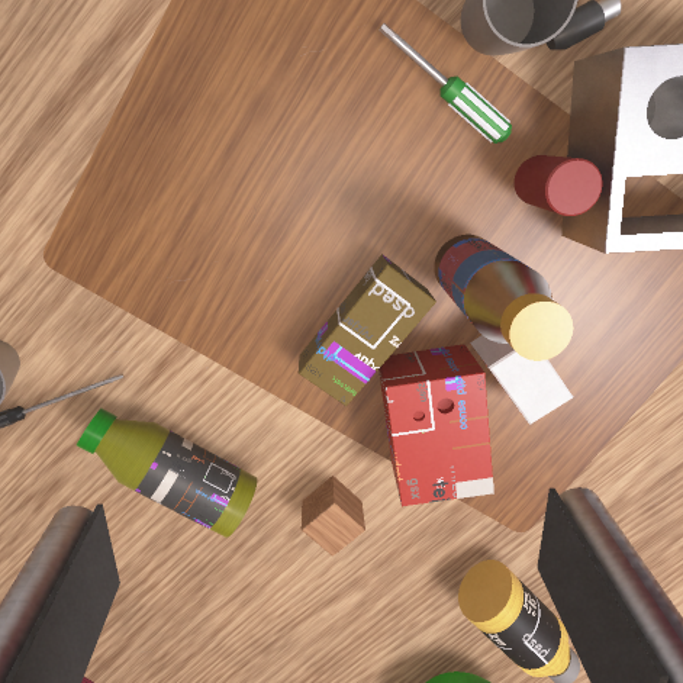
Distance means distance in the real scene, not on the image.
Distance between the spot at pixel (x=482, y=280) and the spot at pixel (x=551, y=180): 79 millimeters
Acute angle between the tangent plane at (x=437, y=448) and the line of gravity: 90 degrees
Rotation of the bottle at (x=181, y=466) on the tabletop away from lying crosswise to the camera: 34 degrees
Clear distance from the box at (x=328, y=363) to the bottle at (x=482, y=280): 9 millimeters
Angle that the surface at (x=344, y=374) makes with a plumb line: 90 degrees
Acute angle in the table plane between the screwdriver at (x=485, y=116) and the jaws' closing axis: 40 degrees
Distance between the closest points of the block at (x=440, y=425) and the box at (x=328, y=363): 5 millimeters
